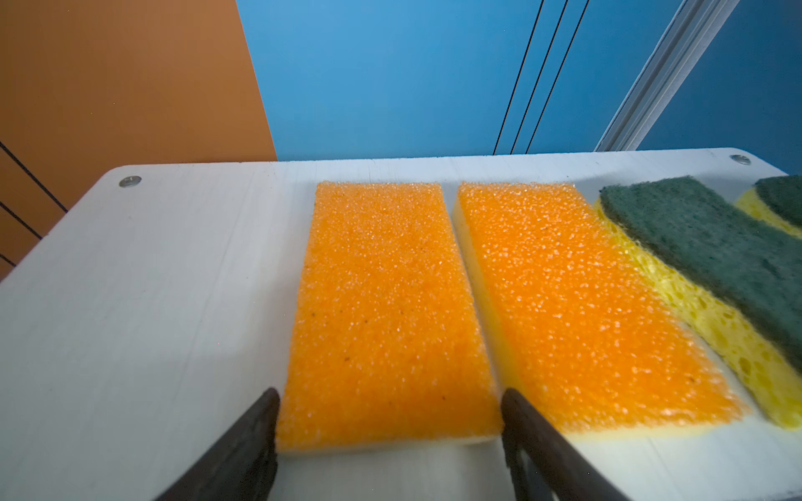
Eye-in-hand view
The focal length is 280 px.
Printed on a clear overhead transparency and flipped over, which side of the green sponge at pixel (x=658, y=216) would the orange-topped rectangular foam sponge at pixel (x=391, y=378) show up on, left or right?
right
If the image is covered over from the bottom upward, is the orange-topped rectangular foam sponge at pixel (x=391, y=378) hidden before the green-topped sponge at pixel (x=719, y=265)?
yes
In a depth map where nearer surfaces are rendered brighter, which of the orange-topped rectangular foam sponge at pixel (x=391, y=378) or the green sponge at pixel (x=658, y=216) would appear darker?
the green sponge
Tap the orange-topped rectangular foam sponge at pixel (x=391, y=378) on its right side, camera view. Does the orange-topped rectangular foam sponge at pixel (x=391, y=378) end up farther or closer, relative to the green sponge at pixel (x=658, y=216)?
farther
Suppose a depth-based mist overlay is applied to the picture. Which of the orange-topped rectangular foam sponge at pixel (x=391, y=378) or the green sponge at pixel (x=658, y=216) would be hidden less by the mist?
the orange-topped rectangular foam sponge
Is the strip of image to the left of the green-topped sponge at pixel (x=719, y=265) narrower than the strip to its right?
no
